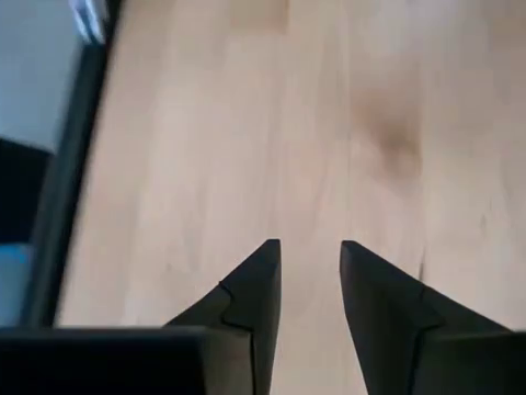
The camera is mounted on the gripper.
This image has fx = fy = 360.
How far laterally do the gripper fingers have to travel to be aligned with the dark metal rail near x=69, y=177?
Options: right: 16.6 cm | left: 16.6 cm
left: 16.6 cm
How far must you still advance to be level with the dark metal rail near x=69, y=177?
Options: 7.3 cm | 10.6 cm | 15.3 cm
15.3 cm
